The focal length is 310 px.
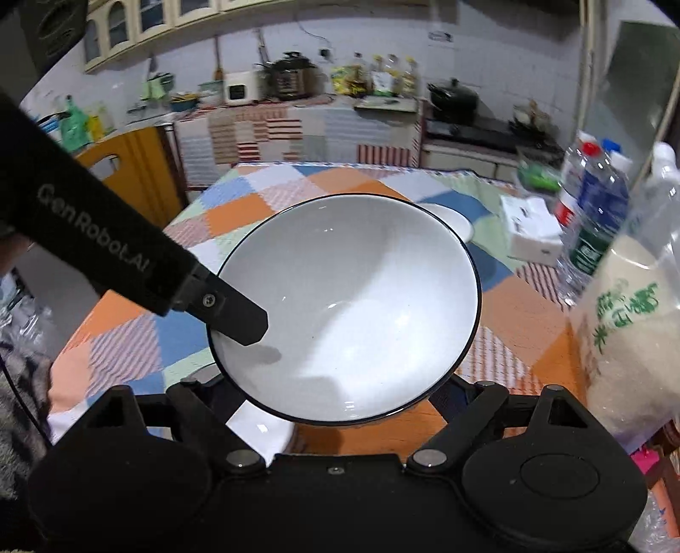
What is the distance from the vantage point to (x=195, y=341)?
370mm

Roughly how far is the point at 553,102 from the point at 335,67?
1239mm

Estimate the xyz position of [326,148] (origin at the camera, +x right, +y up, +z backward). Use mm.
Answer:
(-51, 707, -1398)

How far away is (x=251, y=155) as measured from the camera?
150.0 cm

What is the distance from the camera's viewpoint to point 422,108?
1.250 metres

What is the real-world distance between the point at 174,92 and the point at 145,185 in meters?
1.661

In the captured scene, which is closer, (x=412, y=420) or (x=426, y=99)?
(x=412, y=420)

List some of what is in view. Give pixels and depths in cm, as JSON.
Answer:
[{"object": "kitchen counter", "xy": [298, 128], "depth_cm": 135.1}]

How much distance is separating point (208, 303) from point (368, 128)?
4.647ft

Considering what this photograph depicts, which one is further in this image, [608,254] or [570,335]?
[570,335]

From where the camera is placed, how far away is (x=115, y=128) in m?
1.838

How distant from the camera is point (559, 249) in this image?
0.416 meters

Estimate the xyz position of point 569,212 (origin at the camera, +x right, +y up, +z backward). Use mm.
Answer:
(382, 139, -406)

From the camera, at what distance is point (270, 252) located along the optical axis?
15.3 cm

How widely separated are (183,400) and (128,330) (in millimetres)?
394

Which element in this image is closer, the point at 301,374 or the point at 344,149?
the point at 301,374

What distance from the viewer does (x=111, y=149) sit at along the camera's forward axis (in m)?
0.567

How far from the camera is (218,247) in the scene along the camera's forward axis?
0.508 m
